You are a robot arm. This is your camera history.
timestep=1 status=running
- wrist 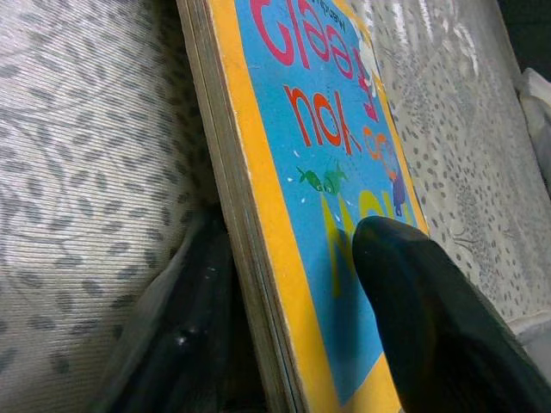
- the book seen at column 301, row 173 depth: 4.1 inches
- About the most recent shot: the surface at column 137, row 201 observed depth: 3.5 inches
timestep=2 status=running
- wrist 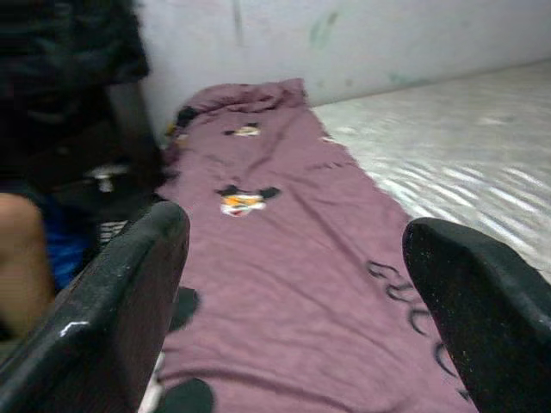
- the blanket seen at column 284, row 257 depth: 20.6 inches
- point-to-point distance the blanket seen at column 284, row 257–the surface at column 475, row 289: 18.0 inches
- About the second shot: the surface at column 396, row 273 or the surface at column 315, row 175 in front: The surface at column 396, row 273
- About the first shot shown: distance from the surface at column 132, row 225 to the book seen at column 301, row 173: 1.9 inches
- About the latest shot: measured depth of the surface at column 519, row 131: 33.7 inches
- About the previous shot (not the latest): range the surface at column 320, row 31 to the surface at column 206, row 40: 3.1 inches
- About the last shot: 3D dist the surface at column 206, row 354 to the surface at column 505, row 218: 19.6 inches
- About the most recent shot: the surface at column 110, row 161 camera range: 40.7 inches
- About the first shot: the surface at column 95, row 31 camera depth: 3.8 inches
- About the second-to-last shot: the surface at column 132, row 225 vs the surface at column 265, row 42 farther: The surface at column 265, row 42
